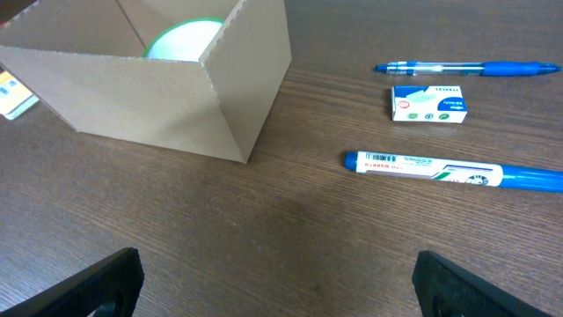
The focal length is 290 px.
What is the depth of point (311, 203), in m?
0.21
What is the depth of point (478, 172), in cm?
18.9
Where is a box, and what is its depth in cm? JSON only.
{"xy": [185, 106], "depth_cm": 19.0}
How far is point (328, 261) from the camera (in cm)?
18.6
